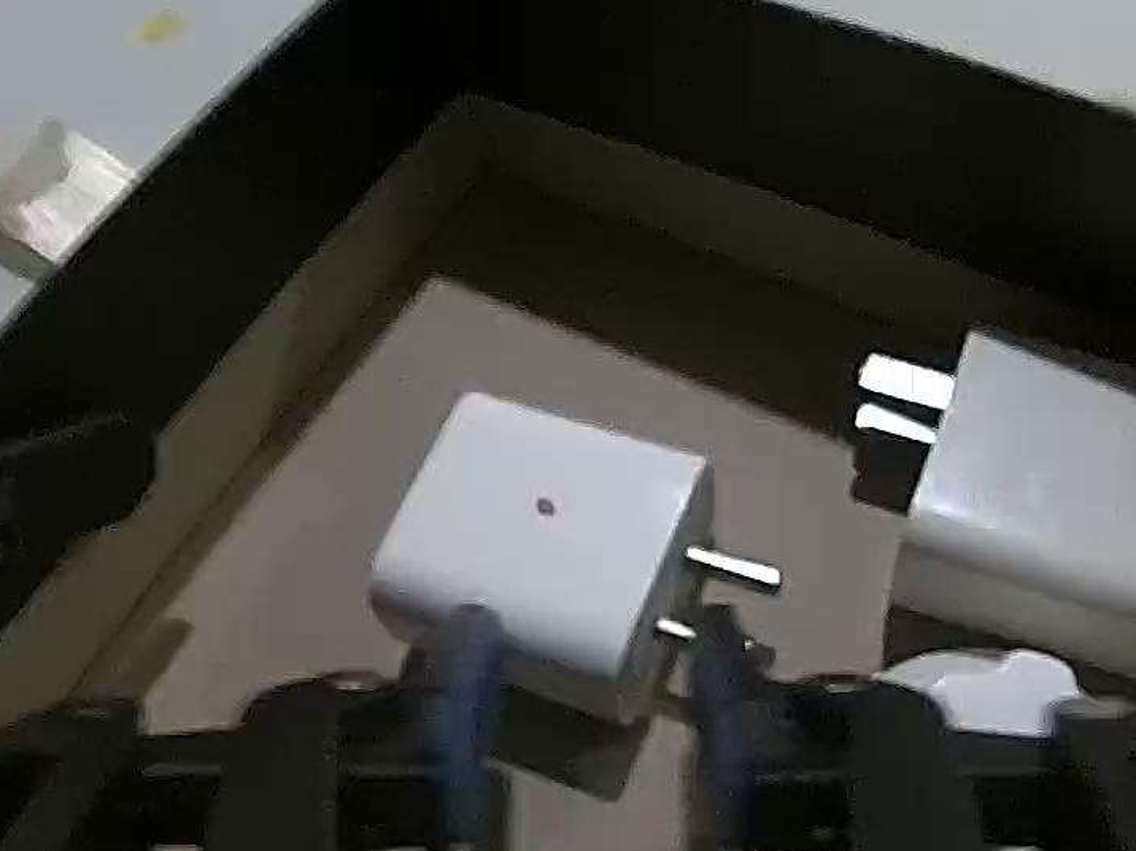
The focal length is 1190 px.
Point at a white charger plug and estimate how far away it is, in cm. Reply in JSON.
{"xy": [555, 523], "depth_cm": 17.7}
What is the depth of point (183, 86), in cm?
30.2
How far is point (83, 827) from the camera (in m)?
0.070
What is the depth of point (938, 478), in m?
0.174
